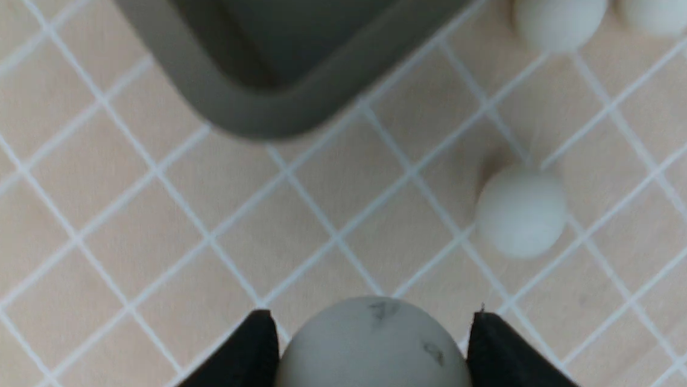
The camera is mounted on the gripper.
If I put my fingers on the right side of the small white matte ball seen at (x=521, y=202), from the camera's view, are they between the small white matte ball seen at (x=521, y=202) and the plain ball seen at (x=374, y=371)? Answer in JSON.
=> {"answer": "no"}
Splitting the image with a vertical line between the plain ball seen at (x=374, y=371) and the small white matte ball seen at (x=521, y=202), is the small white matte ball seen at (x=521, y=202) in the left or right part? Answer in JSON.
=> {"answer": "right"}
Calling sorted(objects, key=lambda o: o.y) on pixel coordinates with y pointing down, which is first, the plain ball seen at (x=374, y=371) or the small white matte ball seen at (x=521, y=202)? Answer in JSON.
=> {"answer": "the small white matte ball"}
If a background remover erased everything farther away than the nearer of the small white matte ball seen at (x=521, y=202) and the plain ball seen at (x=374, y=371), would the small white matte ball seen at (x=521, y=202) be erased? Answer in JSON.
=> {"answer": "yes"}
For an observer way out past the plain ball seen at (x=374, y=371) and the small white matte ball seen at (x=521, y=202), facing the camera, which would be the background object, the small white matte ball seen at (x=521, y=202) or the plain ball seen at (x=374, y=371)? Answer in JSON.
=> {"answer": "the plain ball"}
